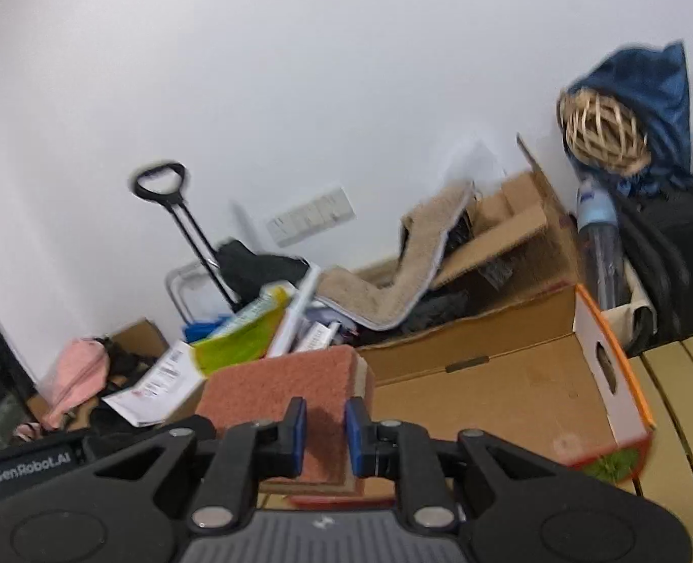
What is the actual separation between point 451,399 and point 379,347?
112 mm

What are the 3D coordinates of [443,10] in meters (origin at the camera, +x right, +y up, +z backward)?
(0.231, 0.634, -0.691)

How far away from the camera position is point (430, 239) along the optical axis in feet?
1.904

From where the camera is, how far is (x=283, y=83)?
34.34 inches

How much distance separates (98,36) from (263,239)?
988 millimetres

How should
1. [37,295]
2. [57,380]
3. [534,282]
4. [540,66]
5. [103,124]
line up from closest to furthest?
[534,282] < [540,66] < [103,124] < [57,380] < [37,295]

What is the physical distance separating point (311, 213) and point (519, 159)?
558mm

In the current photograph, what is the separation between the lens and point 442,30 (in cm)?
71.6

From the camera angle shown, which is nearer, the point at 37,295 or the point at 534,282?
the point at 534,282

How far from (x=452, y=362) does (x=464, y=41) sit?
0.723 metres

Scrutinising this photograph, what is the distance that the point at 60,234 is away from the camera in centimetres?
132.5

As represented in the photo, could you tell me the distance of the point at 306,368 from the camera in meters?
0.169

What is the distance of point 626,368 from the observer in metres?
0.248

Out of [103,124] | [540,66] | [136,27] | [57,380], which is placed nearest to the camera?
[540,66]

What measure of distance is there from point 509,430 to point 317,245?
0.795 metres

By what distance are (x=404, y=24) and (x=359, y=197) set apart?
46.6cm

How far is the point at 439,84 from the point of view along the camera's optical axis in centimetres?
77.9

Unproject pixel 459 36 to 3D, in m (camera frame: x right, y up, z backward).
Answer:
(0.265, 0.570, -0.711)

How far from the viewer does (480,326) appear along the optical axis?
0.423 meters

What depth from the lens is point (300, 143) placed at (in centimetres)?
93.6

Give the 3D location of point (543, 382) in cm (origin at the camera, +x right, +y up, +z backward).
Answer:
(22.0, -10.7, -36.8)

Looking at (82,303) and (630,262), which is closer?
(630,262)

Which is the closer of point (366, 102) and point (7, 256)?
point (366, 102)
